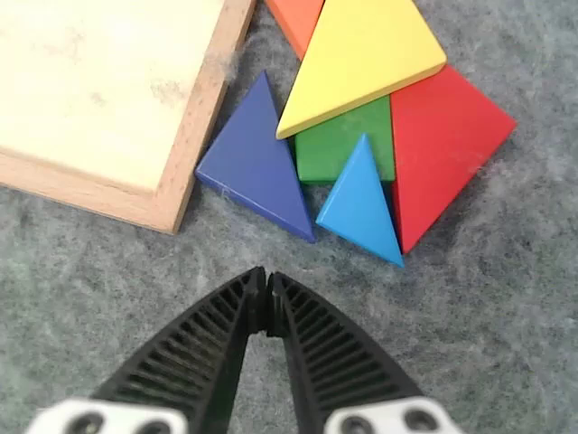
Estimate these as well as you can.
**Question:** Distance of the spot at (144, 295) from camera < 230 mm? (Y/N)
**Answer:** Y

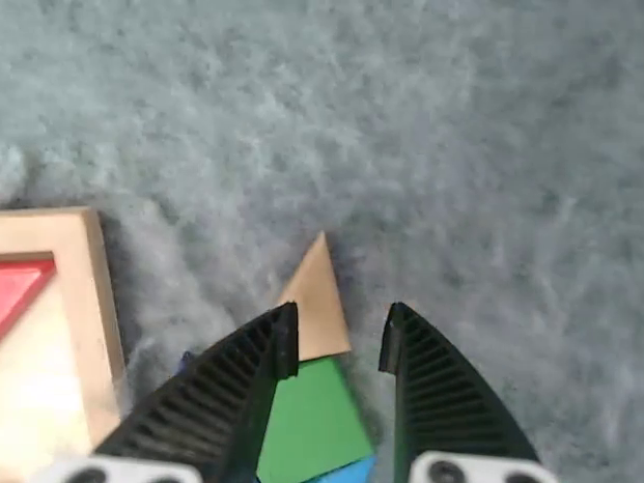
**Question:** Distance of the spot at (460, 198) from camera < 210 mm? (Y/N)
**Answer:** Y

